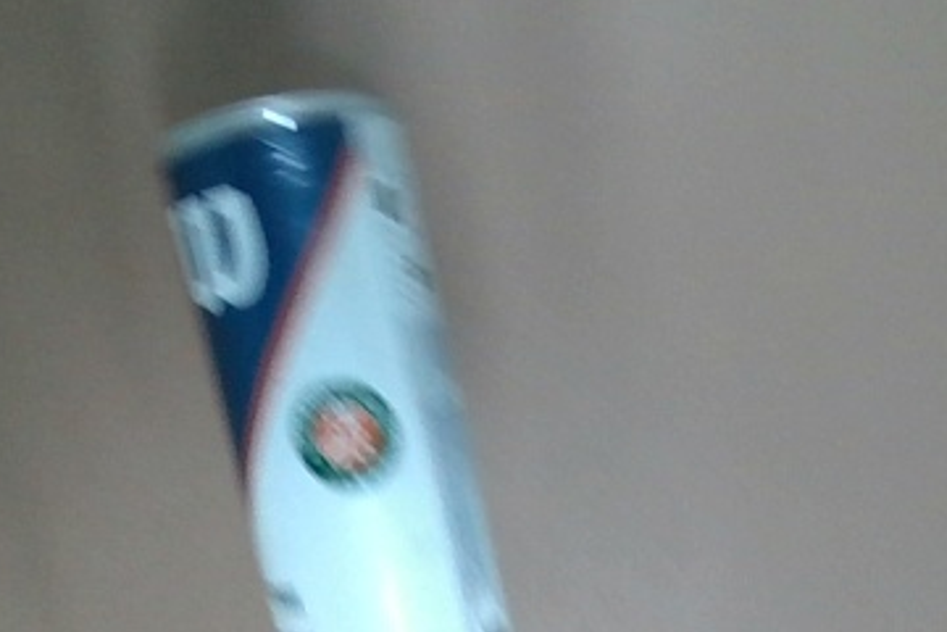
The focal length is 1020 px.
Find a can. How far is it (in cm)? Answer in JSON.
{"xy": [295, 219], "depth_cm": 25.4}
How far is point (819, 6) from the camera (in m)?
0.347
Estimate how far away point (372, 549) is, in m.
0.264
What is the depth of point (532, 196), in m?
0.352
